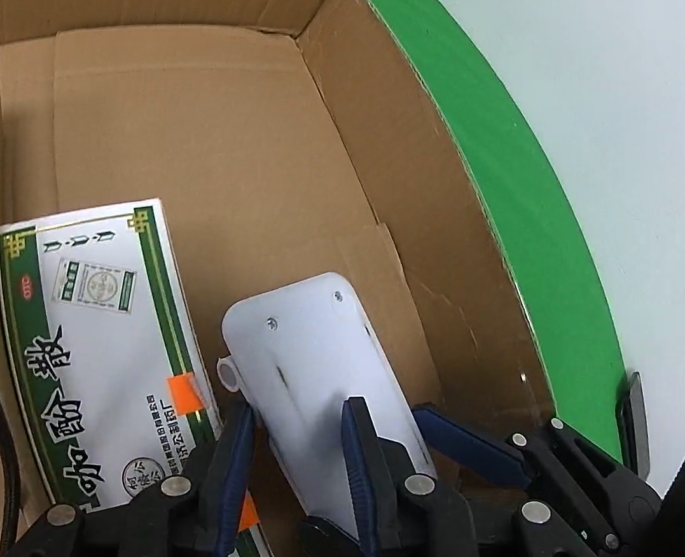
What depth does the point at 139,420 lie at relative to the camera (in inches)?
4.18

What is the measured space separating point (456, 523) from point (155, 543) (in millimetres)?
61

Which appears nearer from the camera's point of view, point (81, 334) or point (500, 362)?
point (81, 334)

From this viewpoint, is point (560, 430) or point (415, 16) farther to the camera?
point (415, 16)

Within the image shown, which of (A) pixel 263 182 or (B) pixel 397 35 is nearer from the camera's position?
(A) pixel 263 182

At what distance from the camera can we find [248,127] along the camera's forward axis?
21.5cm

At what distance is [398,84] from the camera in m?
0.207

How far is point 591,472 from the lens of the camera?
12.8cm

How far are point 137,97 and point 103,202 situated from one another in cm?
7.2

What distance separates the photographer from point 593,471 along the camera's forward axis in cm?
12.8

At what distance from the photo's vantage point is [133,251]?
0.402 feet

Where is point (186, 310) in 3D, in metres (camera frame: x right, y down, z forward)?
(-0.054, 0.011, 0.127)

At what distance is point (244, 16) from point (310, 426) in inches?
10.53

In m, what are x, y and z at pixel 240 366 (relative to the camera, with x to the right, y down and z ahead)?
(-0.032, 0.028, 0.118)

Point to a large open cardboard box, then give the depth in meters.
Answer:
[426,135], 0.202 meters

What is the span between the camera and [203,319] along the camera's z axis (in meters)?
0.167

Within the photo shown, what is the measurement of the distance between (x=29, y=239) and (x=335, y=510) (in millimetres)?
140

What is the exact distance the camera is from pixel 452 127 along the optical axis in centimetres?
36.6
